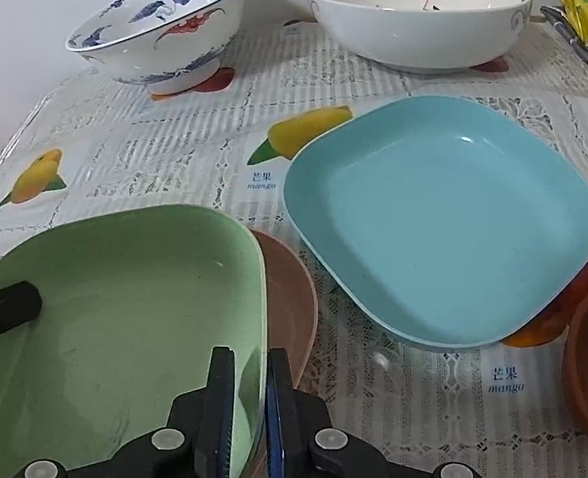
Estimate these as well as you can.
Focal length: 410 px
Input: From the spot at (153, 362), how far is the spot at (85, 358)? Use metres. Just the number.
Output: 0.037
Input: Is the spot at (51, 278) less than 0.41 metres away from where the picture was taken? Return a boolean.
Output: true
Input: Need the farther of the spot at (42, 15) and the spot at (419, 218) from the camera.
Output: spot at (42, 15)
Input: How far back from the lens is the spot at (153, 362)? Use metres. Just the number.
Output: 0.155
Input: ok so the spot at (400, 197) and the spot at (111, 153), which one is further away from the camera in this shot
Output: spot at (111, 153)
Input: Tell me how far into the scene the spot at (85, 358) sits, measured from the camera. Use metres. Just the number.
Output: 0.161
